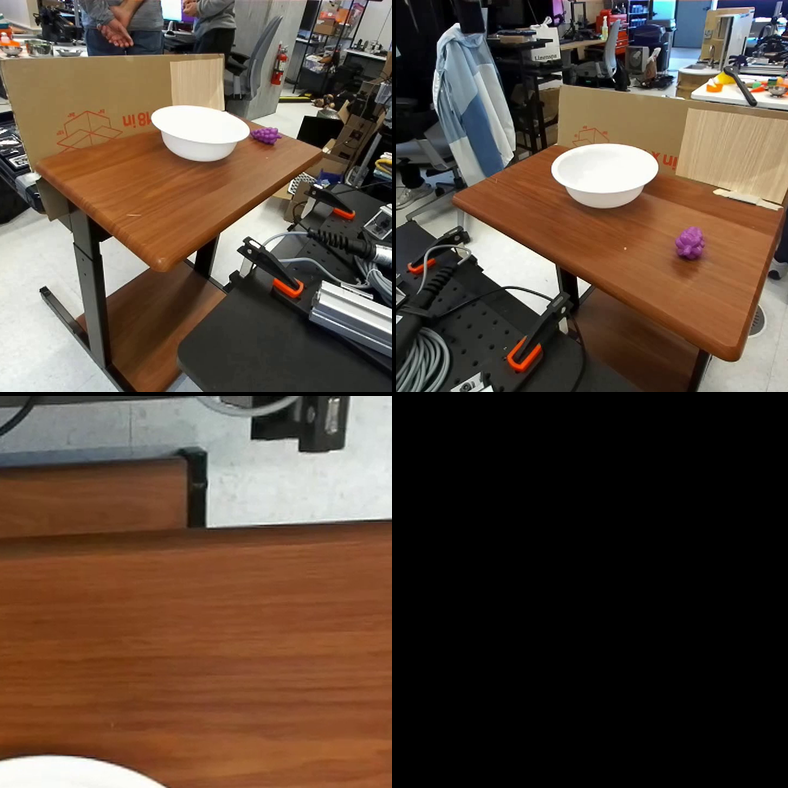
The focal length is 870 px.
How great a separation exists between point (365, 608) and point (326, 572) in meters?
0.031

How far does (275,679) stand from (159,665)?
6.7cm

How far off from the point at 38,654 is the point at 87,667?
0.029m

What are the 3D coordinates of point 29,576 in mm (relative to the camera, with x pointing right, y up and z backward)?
(-91, 9, -466)

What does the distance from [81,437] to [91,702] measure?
2.298 ft

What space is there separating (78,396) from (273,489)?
77.3 cm

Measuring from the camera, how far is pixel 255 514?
1.238 metres

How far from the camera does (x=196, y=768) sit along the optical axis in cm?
51.9

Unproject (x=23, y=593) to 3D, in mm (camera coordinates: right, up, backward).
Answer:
(-94, 0, -468)

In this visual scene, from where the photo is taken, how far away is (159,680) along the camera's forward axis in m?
0.498

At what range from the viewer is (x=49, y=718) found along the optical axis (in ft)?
1.621

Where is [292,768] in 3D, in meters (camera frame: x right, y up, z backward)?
(0.055, -0.104, -0.531)

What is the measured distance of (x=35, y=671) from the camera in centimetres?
48.3

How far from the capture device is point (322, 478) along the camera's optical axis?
4.132ft

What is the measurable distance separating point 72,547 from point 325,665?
158 mm

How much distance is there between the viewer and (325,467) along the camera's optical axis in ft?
4.093

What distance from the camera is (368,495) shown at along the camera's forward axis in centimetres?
128.1

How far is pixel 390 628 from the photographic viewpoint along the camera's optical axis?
511mm
